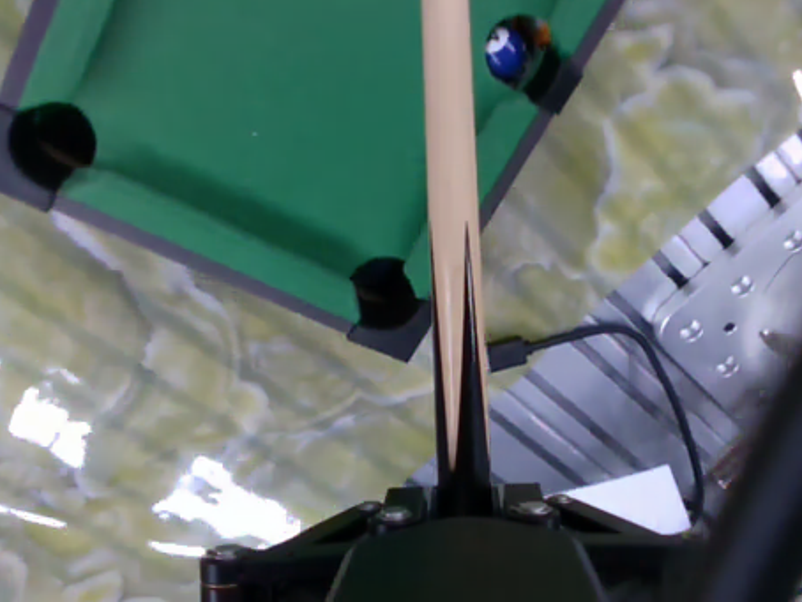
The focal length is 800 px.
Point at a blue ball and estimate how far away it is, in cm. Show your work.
Location: (507, 53)
Endpoints: (496, 77), (517, 34)
Span in pixels = sqrt((517 - 496)^2 + (77 - 34)^2) = 48 px
True span ≈ 2.3 cm
Depth = focal length * true span / span in pixels = 800 * 2.3 / 48 = 38.3 cm
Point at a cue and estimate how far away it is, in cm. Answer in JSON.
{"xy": [453, 256], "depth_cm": 16.8}
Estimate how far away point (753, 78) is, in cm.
51.9
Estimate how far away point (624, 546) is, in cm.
13.5
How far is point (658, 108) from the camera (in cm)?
51.1
